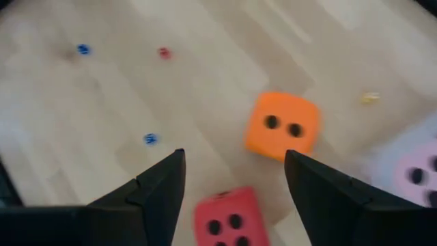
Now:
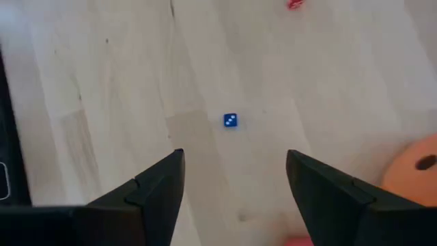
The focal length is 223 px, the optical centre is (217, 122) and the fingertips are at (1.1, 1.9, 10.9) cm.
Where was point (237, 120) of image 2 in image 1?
[154, 138]
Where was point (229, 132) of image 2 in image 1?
[152, 147]
